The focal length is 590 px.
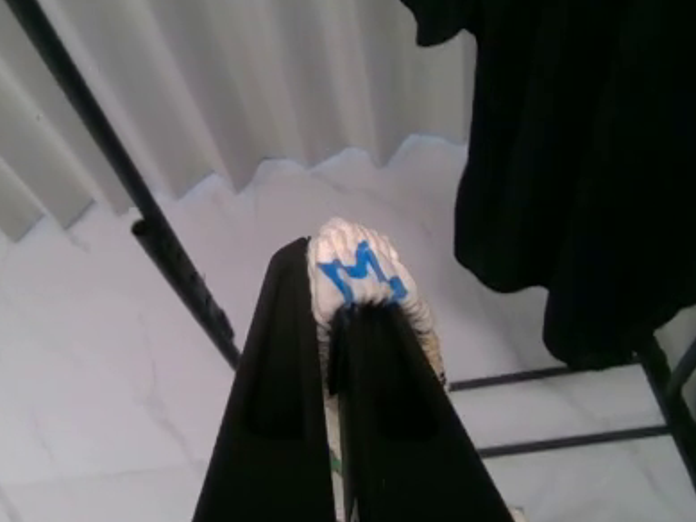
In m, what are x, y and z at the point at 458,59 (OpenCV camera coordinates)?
(0.240, -0.444, 1.349)

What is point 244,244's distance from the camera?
4.986 ft

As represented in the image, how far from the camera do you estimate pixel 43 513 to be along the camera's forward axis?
116.4cm

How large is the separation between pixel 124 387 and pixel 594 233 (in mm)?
1081

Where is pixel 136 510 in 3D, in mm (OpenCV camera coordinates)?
(-435, 518, 1151)

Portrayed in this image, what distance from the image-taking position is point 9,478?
1221 millimetres

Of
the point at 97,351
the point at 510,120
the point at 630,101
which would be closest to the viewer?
the point at 630,101

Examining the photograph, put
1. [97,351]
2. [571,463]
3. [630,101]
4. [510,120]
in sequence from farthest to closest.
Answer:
[97,351] > [571,463] > [510,120] > [630,101]

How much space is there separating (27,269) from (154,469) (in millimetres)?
744

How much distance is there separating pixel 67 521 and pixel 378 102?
1175 millimetres

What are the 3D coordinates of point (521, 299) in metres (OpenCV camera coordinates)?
(0.367, 0.085, 1.320)

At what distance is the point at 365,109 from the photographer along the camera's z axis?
146.6 cm

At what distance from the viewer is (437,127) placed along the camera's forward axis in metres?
1.552

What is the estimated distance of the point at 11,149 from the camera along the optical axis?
139.4cm

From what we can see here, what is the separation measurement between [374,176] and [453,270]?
0.355m

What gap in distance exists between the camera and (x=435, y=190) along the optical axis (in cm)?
152.2

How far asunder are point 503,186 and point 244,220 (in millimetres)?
934

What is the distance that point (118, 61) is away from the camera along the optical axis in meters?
1.249

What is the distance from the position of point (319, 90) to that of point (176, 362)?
0.741m

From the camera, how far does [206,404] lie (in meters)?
1.272

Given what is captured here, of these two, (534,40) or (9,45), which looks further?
(9,45)

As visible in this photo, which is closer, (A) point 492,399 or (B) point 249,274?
(A) point 492,399

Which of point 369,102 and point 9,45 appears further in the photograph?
point 369,102
